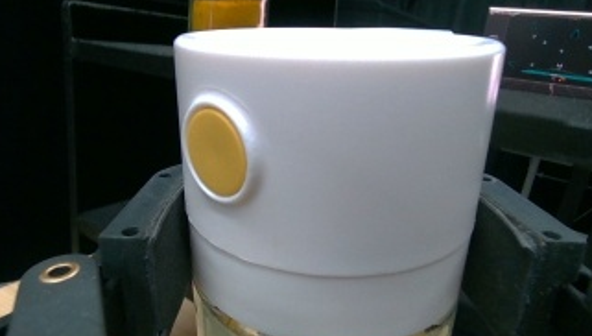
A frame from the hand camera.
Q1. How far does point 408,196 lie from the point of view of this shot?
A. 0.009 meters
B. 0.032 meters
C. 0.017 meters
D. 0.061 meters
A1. D

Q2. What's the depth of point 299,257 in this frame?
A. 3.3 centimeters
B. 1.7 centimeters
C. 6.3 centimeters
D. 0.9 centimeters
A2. C

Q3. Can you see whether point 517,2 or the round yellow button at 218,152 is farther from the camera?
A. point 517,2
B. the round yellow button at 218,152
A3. A

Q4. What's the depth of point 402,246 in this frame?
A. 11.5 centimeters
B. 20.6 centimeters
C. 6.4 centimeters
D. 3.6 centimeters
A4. C

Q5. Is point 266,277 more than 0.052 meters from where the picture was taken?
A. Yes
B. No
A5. A

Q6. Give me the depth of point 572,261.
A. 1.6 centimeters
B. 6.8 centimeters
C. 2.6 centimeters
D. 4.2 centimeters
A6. B

